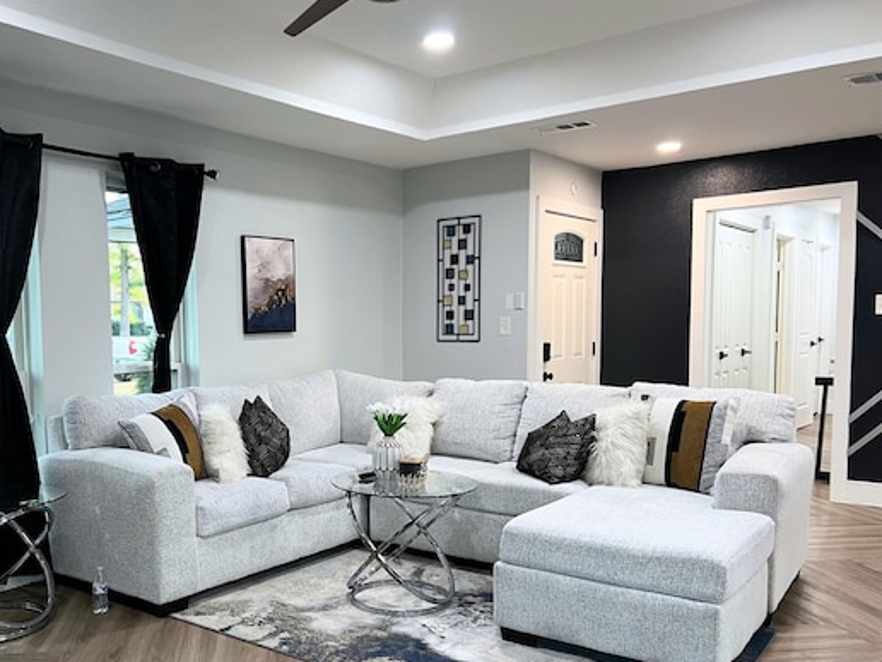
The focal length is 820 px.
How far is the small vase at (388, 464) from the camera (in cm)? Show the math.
Endpoints: (385, 437), (385, 485)
Physical size: about 22.7 cm
Apparent size = 485 - 437 = 48 px
Distance = focal length * physical size / apparent size = 820 * 22.7 / 48 = 387.8 cm
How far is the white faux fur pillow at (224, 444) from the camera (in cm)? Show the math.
Endpoints: (215, 404), (230, 483)
Physical size: about 39.5 cm
Apparent size = sqrt((230 - 215)^2 + (483 - 404)^2) = 80 px
Distance = focal length * physical size / apparent size = 820 * 39.5 / 80 = 404.9 cm
